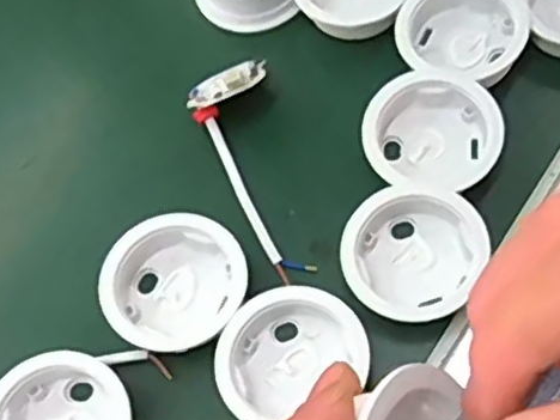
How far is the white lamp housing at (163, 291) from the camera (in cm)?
39.9
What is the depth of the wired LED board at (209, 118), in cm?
41.9
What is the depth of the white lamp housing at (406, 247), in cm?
39.8
